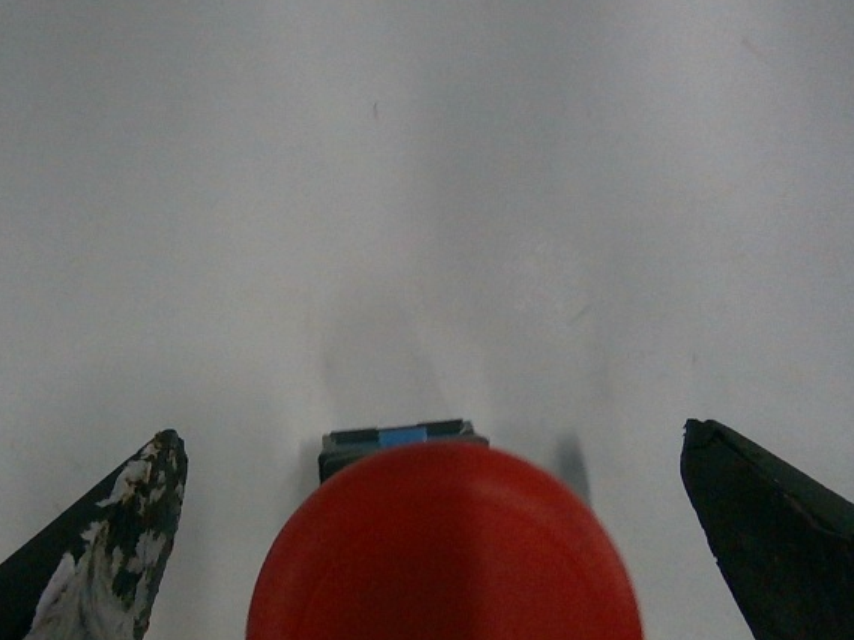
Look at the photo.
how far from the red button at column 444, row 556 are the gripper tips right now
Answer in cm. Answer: about 3.2cm
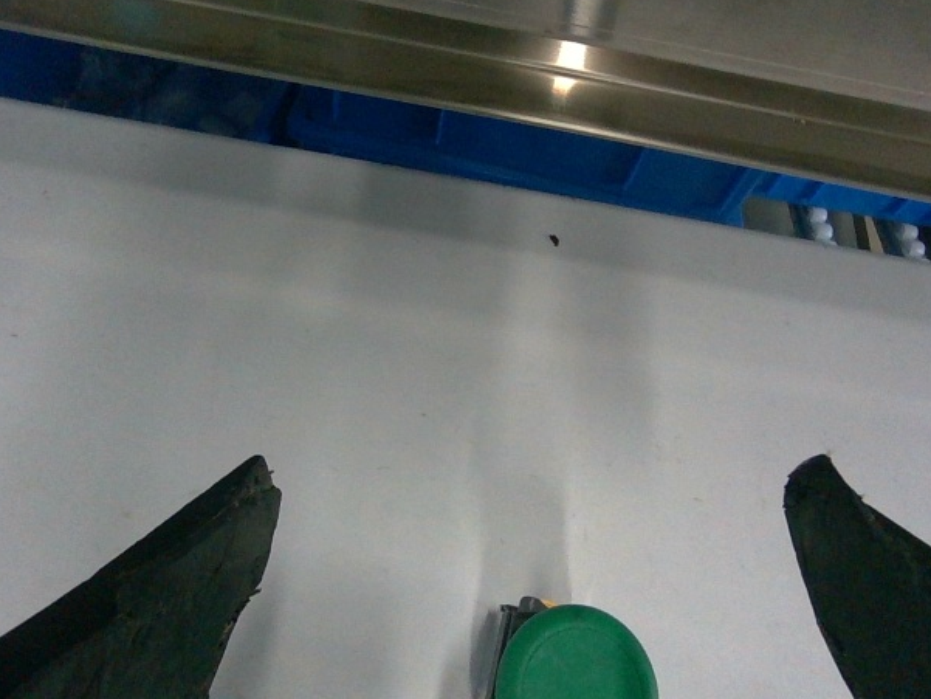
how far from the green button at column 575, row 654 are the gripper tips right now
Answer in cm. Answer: about 6.3cm
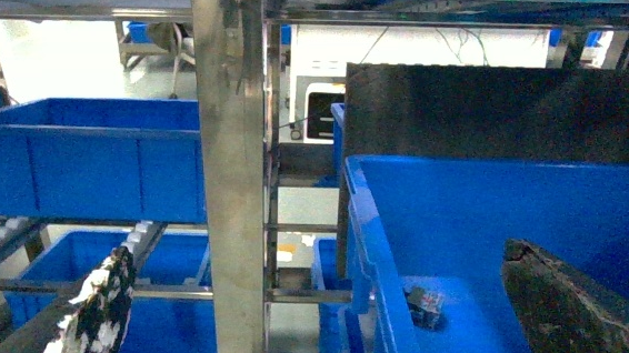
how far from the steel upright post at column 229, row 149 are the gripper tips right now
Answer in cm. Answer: about 16.0cm
